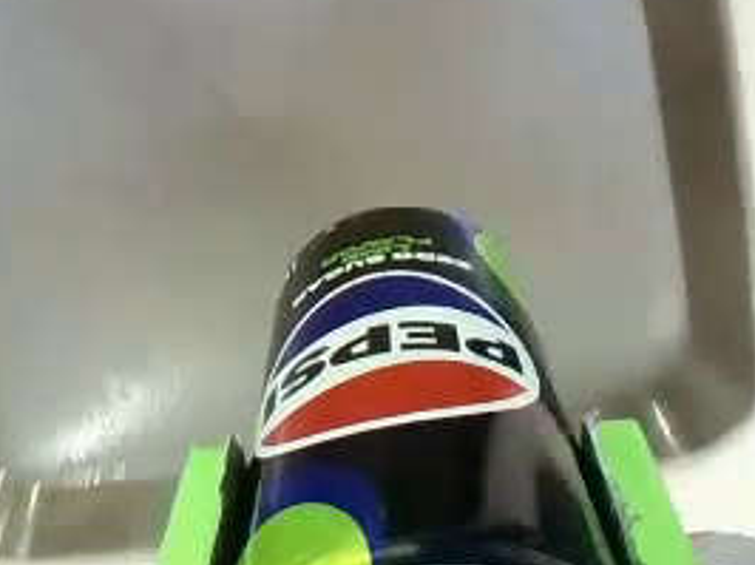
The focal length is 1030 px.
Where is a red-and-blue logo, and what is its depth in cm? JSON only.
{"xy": [395, 347], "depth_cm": 14.9}
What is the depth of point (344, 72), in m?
0.28
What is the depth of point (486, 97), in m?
0.29
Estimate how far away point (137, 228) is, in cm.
30.6
